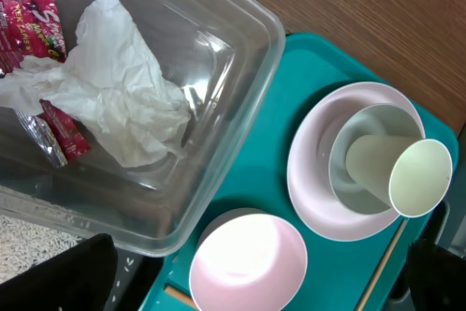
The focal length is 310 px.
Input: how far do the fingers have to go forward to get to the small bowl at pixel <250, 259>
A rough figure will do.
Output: 7 inches
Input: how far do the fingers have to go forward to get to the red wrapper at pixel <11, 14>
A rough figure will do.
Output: 6 inches
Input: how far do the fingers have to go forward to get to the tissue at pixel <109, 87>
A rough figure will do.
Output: 6 inches
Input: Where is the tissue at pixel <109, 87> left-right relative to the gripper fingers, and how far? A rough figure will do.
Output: Left: 5 inches
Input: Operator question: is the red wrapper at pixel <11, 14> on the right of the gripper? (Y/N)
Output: N
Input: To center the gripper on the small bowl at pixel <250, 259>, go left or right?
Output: Left
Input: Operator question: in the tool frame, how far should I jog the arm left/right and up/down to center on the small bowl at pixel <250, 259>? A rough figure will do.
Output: Left: 1 inch, down: 8 inches
